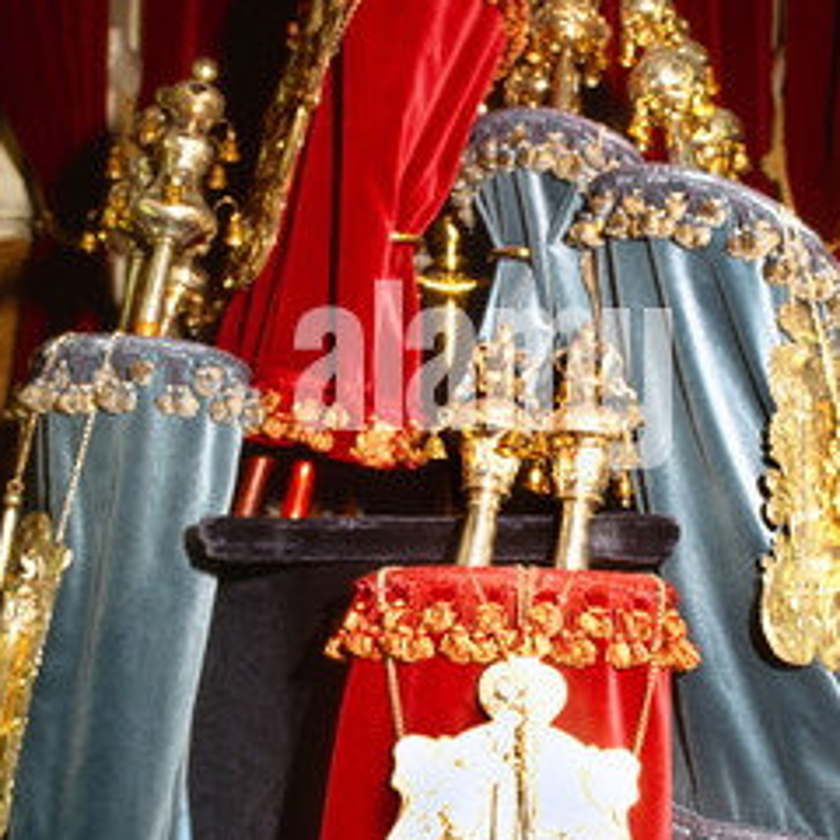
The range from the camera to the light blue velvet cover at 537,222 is 1.5 metres.
